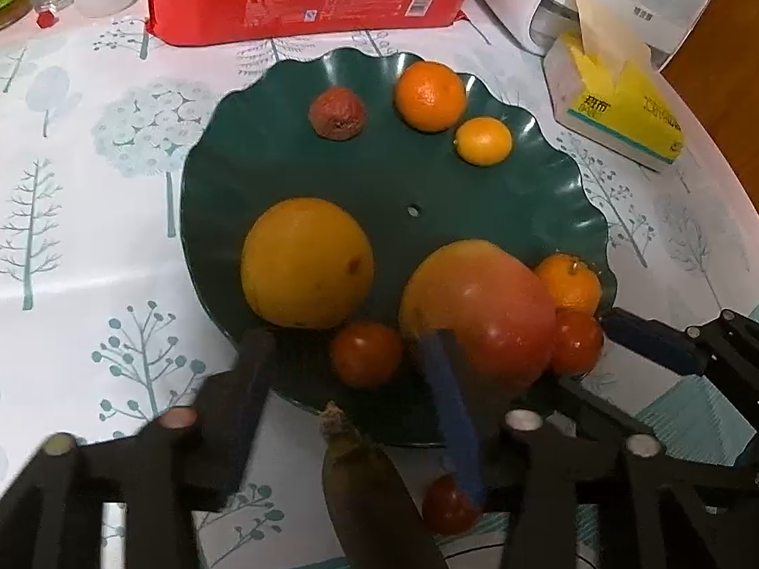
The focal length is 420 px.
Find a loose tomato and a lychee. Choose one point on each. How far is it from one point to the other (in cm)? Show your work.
Loose tomato: pixel (450, 505), depth ≈ 13.4 cm
Lychee: pixel (338, 113), depth ≈ 22.1 cm
Gap in the image plane ≈ 17.7 cm
Depth gap = 22.1 − 13.4 = 8.7 cm
Total distance = √(gap in the image plane² + depth gap²) = √(17.7² + 8.7²) = 19.7 cm
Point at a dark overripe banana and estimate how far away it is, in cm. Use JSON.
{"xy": [389, 522], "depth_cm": 11.7}
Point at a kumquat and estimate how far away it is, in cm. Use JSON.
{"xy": [484, 140], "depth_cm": 23.8}
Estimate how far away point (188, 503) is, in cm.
6.0
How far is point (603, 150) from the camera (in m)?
0.31
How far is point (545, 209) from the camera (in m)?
0.24
